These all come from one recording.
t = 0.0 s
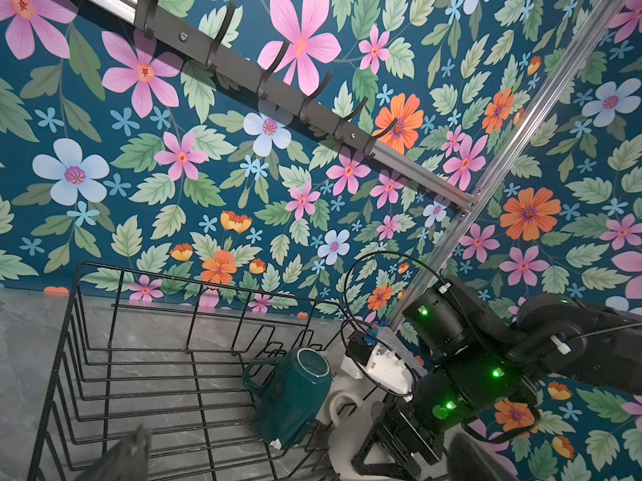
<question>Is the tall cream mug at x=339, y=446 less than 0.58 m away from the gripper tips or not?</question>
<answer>Yes</answer>
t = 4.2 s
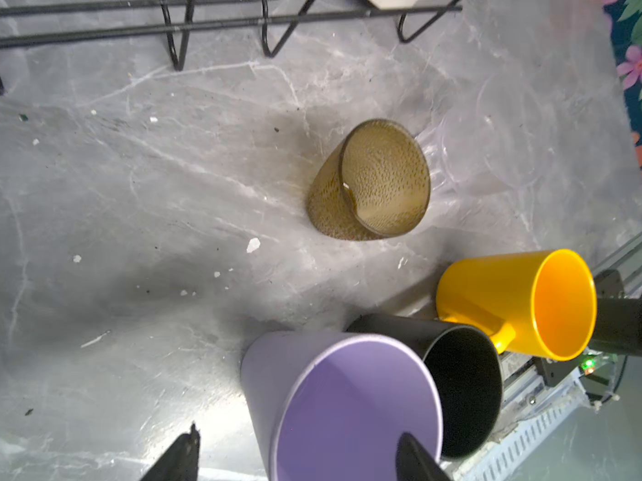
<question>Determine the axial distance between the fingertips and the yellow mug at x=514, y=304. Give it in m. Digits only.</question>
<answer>0.135</answer>
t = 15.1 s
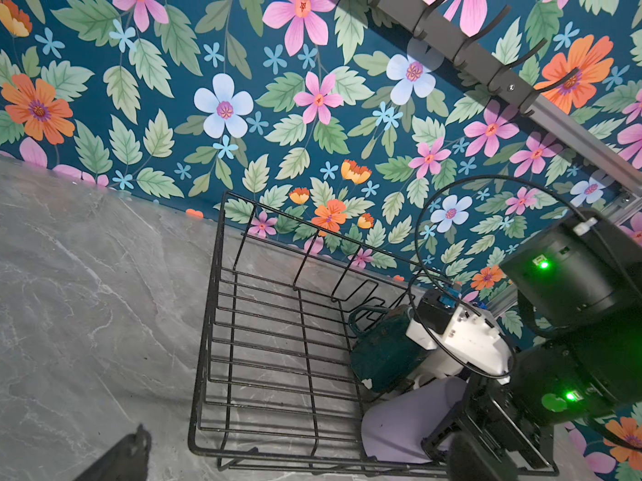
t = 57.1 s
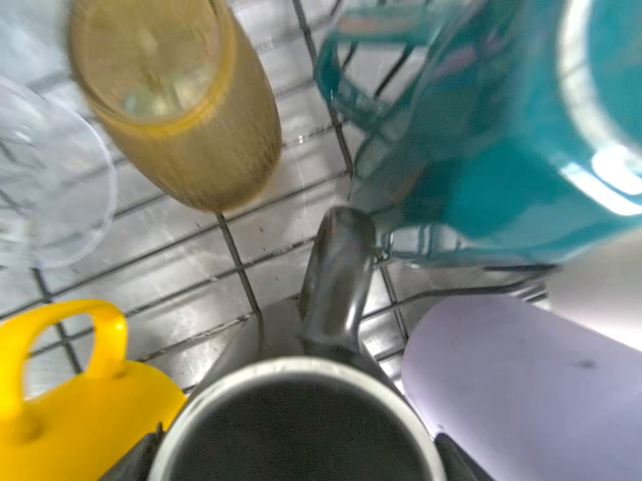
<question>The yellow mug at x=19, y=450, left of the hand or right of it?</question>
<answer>left</answer>
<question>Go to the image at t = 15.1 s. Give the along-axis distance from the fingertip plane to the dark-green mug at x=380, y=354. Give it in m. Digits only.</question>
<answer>0.264</answer>
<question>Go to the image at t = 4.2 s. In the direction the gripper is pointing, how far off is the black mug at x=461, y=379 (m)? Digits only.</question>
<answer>0.114</answer>
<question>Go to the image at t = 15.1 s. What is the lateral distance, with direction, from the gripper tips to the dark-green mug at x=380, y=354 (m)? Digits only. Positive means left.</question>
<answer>-0.116</answer>
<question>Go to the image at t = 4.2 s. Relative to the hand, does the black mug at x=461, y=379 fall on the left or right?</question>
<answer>right</answer>
